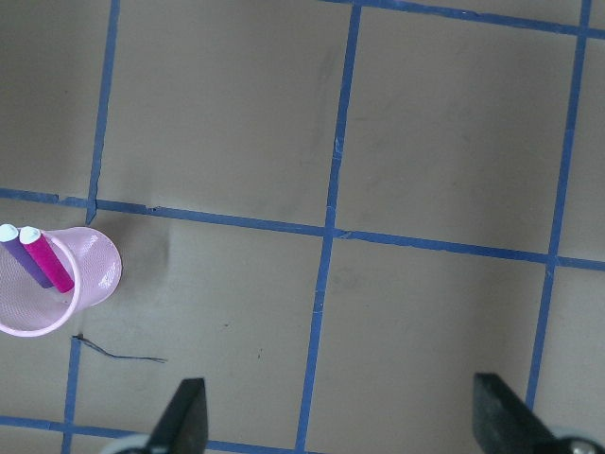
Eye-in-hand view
Sideways and up-down adjustment to point the claw at the pink pen located at (32, 238) (cm)? Roughly is fine.
left 22, up 3
What advance is still needed to bring the fingertips level with the pink pen located at (32, 238) (cm)? Roughly is fine. Leave out the unit.
18
